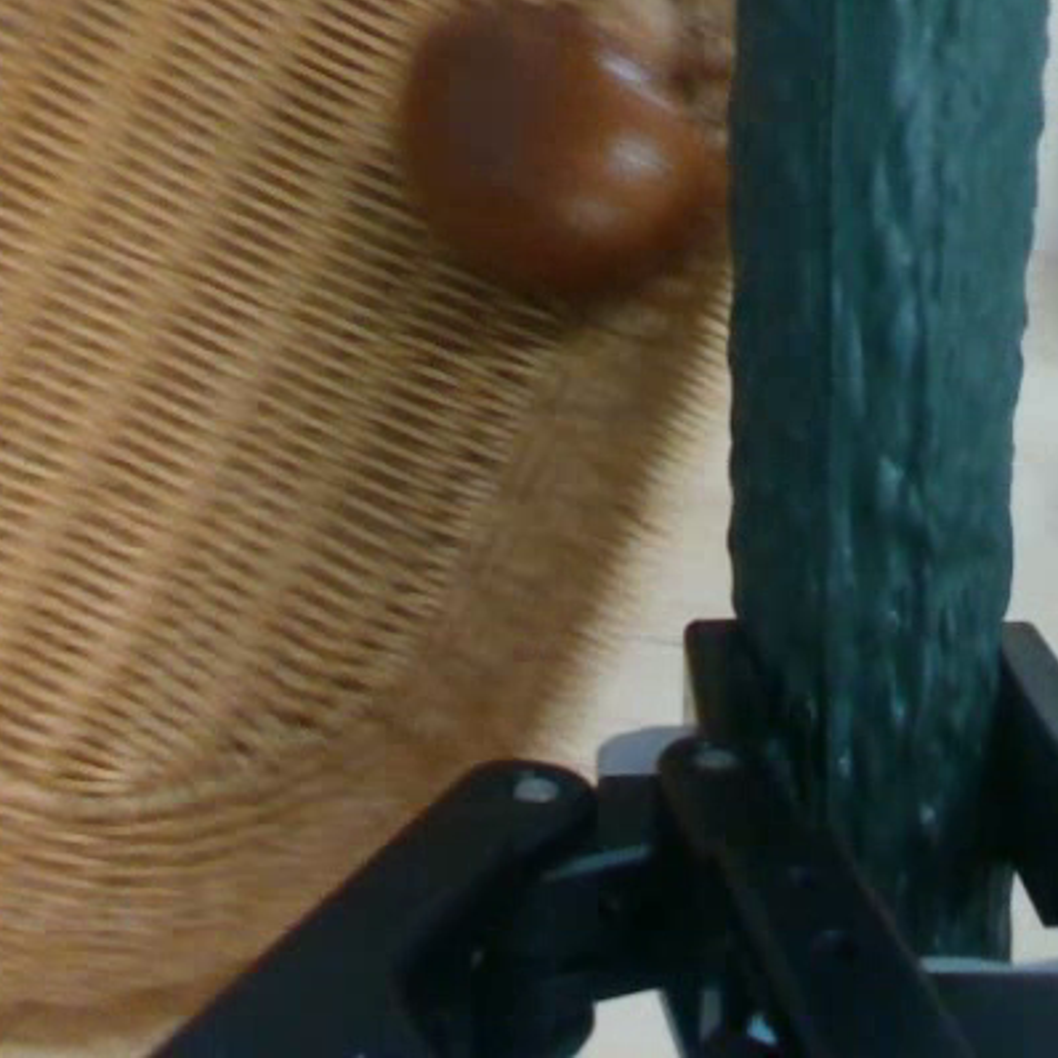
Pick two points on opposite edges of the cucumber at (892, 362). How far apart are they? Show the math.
True size: about 2.7 cm
Edges: (733, 354), (1020, 369)
Size in the image = sqrt((1020 - 733)^2 + (369 - 354)^2) = 287 px
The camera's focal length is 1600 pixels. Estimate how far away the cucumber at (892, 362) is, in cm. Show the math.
Distance from the camera = focal length * true size / size in the image = 1600 * 2.7 / 287 = 15.1 cm
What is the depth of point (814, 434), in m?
0.149
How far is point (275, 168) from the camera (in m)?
0.405
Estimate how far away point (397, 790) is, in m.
0.375
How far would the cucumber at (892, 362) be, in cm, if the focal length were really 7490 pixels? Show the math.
Distance from the camera = focal length * true size / size in the image = 7490 * 2.7 / 287 = 70.5 cm
